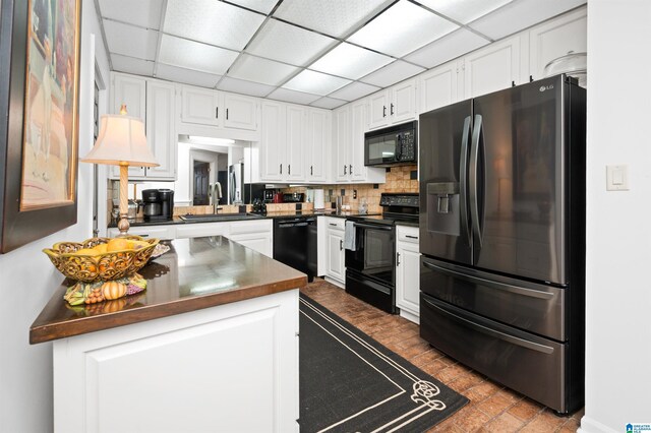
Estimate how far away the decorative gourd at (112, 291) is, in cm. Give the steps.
Opposite edges: (101, 290), (126, 290)
True span ≈ 6.5 cm
Apparent span = 126 - 101 = 25 px
Focal length ≈ 310 px
Distance from the camera = focal length × true span / apparent span = 310 × 6.5 / 25 = 80.6 cm
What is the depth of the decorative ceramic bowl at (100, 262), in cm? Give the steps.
Opposite edges: (43, 251), (159, 241)
True span ≈ 30.5 cm
Apparent span = √((159 - 43)² + (251 - 241)²) = 116 px
Distance from the camera = focal length × true span / apparent span = 310 × 30.5 / 116 = 81.5 cm
